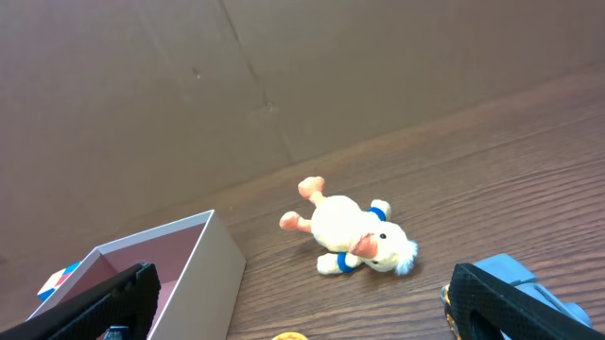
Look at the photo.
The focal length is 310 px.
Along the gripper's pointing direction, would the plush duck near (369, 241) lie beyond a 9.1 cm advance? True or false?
true
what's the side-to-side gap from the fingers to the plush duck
right: 6.6 cm
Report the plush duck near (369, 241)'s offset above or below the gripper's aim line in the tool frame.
down: 11.7 cm
